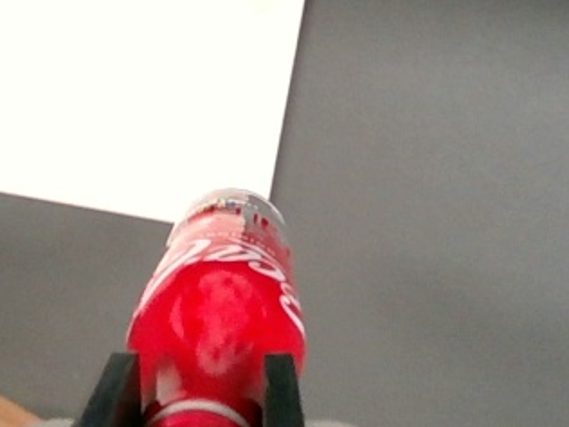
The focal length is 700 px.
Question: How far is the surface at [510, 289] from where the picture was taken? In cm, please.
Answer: 62.2 cm

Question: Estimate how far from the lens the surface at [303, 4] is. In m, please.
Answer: 0.566 m

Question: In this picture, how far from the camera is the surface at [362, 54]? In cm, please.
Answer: 57.7 cm

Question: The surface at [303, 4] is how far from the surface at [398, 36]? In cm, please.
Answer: 8.4 cm

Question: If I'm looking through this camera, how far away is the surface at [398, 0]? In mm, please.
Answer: 571 mm

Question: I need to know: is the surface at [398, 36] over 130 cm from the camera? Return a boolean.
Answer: False

